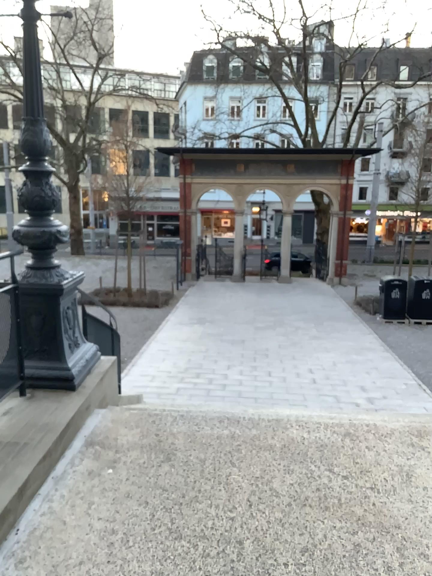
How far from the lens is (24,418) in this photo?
2980 millimetres

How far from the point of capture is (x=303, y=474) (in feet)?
8.95

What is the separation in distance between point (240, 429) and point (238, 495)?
70 cm

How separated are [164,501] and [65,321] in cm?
162

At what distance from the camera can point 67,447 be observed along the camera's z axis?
115 inches

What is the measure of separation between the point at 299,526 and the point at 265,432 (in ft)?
2.96

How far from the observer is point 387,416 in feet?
11.4

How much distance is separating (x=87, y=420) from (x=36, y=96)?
7.39ft

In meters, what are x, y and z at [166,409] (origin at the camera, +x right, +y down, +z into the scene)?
(-0.35, 0.92, 3.48)

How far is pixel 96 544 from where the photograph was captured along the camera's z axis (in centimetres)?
218

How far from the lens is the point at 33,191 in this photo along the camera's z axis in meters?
3.38

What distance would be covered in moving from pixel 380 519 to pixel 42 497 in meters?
1.70

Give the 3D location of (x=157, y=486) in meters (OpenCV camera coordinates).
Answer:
(-0.31, 1.10, 2.60)

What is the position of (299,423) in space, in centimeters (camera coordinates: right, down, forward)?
(58, 98, 333)

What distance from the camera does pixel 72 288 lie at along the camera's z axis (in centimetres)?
366

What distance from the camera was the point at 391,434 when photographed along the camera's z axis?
3199mm

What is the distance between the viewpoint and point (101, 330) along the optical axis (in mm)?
4785

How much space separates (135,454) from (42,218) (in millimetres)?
1736
